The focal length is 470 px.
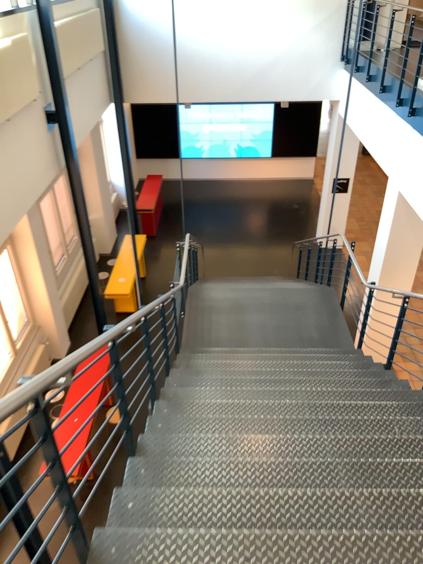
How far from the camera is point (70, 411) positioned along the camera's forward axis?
1.82 m

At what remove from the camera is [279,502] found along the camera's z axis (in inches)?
86.3

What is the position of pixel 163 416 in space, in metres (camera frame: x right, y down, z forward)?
(-0.33, 0.99, 3.33)

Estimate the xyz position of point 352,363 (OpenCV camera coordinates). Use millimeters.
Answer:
(1419, 876, 4730)

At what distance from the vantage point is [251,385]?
407cm

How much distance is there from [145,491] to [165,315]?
7.79ft

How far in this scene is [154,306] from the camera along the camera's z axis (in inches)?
159

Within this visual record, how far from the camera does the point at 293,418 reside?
3238 millimetres

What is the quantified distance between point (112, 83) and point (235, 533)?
2.42m

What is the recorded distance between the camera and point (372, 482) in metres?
2.39

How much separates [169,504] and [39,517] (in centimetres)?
81

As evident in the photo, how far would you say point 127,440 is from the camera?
269cm

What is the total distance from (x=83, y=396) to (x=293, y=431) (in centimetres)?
156

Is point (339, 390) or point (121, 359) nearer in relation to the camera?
point (121, 359)

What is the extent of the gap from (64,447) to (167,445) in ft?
3.82

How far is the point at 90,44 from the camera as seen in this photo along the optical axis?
99.6 inches

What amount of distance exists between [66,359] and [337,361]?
391cm

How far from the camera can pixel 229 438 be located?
2.91 m

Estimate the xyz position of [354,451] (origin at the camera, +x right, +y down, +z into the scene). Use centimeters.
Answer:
(84, 102, 274)
